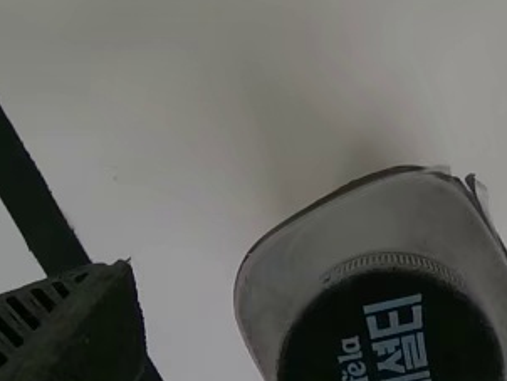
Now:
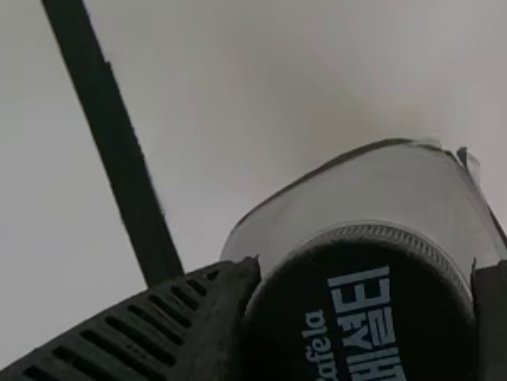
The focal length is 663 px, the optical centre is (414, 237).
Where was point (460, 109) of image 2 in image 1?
[386, 71]
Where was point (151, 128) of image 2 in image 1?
[44, 142]
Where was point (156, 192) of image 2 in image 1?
[63, 213]
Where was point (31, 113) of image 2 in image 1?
out of view
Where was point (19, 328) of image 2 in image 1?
out of view
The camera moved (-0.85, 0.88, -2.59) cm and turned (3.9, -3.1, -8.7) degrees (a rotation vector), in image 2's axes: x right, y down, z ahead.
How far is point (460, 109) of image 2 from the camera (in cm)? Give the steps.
Match in image 1: (386, 71)
Lens distortion: small
Corrected for the turn = (386, 71) rotated by (-3.9, 3.1, 8.7) degrees = (444, 118)
Disparity in x = 444 − 460 = -16 px
Pixels from centre = 444 − 414 = 30 px
Depth = (focal length × move right − pixels from centre × move ahead) / disparity = (663 × (-0.85) − 30 × (-2.59)) / (-16) = (-563.55 − (-77.7)) / (-16) = -485.85 / (-16) = 30.4 cm
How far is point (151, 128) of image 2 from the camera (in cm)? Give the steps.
Match in image 1: (44, 142)
Lens distortion: small
Corrected for the turn = (44, 142) rotated by (-3.9, 3.1, 8.7) degrees = (107, 139)
Disparity in x = 107 − 151 = -44 px
Pixels from centre = 107 − 414 = -307 px
Depth = (focal length × move right − pixels from centre × move ahead) / disparity = (663 × (-0.85) − (-307) × (-2.59)) / (-44) = (-563.55 − 795.13) / (-44) = -1358.68 / (-44) = 30.9 cm
